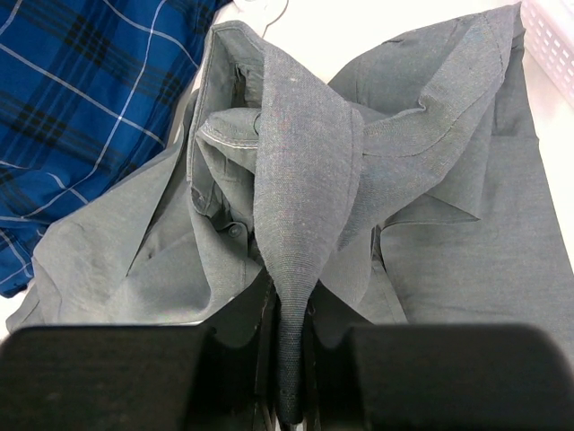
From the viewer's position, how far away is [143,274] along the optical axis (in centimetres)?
34.1

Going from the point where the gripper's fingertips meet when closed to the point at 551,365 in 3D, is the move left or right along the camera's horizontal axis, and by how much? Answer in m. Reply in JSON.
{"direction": "right", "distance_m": 0.025}

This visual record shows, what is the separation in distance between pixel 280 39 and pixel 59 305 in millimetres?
379

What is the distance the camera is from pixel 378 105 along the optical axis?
0.878 feet

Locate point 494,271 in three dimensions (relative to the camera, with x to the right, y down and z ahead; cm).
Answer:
(17.7, 4.5, 30.2)

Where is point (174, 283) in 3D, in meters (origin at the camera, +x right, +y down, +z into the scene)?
(-0.110, 0.060, 0.330)

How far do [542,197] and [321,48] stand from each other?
261mm

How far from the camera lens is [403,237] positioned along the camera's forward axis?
32.7 cm

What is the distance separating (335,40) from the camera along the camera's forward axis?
0.378 m

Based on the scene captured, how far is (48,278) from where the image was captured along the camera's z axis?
0.375 metres

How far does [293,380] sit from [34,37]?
1.385 feet

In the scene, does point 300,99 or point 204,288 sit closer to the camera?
point 300,99

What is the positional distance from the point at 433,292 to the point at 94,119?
399mm

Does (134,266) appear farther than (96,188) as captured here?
No

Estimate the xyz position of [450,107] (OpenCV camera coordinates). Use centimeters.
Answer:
(8.0, -5.6, 17.5)

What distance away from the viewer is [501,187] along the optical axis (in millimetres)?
311

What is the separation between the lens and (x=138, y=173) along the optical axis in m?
0.355

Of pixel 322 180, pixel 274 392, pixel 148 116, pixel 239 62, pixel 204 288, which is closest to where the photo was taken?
pixel 274 392

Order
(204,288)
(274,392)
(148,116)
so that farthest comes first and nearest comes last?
(148,116) > (204,288) > (274,392)

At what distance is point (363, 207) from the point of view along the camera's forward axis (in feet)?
0.498

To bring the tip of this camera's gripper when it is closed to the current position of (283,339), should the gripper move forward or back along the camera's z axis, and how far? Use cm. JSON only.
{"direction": "back", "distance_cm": 5.6}

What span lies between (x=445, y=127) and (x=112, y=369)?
18.0 centimetres

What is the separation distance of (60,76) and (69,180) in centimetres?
10.8

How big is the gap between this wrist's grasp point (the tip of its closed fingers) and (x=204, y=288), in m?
0.195

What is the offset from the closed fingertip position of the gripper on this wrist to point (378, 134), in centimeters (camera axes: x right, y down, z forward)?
(4.4, -6.0, 1.7)

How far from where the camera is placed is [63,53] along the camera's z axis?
0.358 m

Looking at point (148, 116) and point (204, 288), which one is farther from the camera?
point (148, 116)
